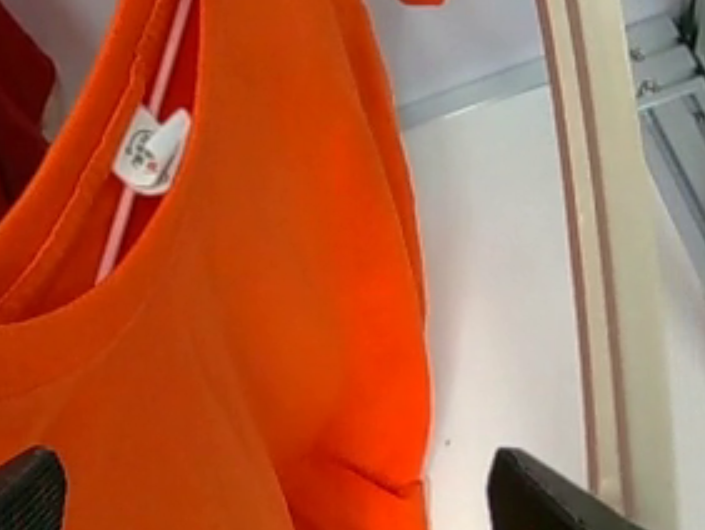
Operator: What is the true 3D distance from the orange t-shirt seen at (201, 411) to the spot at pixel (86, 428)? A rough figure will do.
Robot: about 77 mm
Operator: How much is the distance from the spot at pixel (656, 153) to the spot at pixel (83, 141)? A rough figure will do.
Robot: about 497 mm
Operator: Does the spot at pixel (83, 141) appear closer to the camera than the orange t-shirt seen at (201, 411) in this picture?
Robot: yes
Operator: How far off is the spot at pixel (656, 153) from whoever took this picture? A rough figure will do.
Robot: about 679 mm
